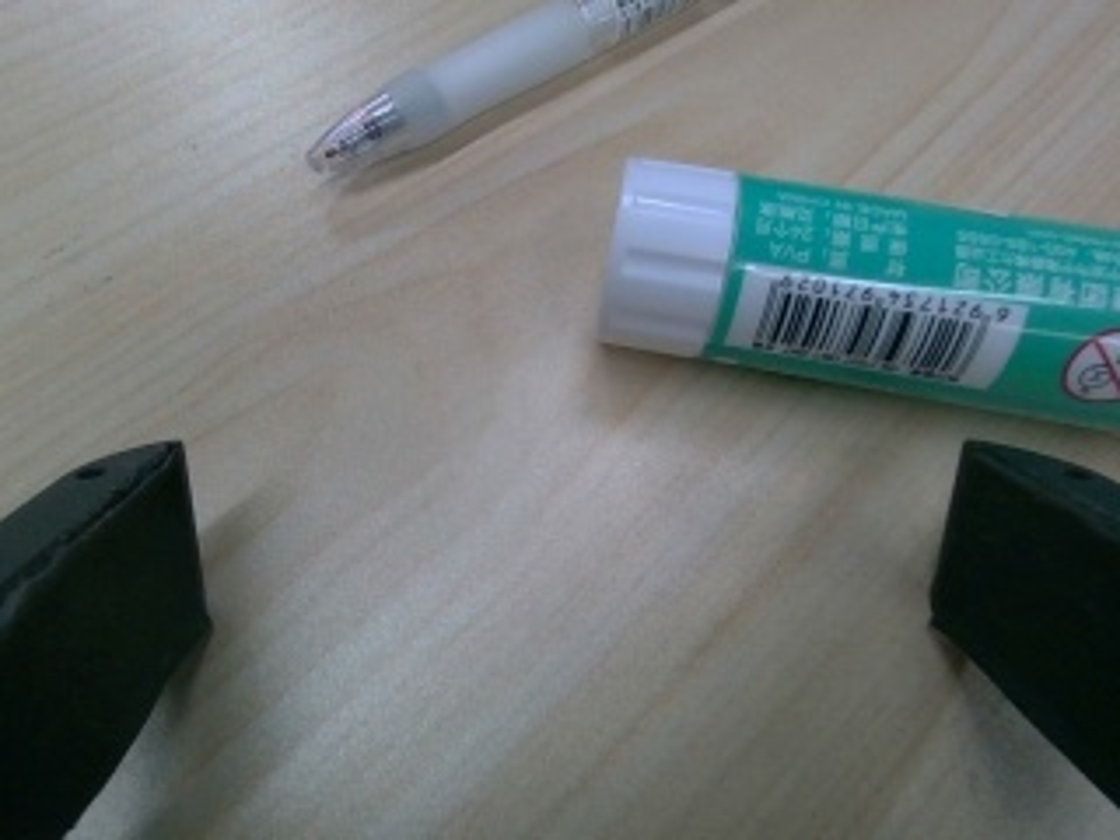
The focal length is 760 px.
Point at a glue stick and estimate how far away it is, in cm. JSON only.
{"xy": [1006, 313], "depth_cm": 8.8}
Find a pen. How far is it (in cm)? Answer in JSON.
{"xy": [523, 54], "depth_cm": 12.9}
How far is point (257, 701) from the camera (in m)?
0.09
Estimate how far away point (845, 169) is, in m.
0.13
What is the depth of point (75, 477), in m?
0.07
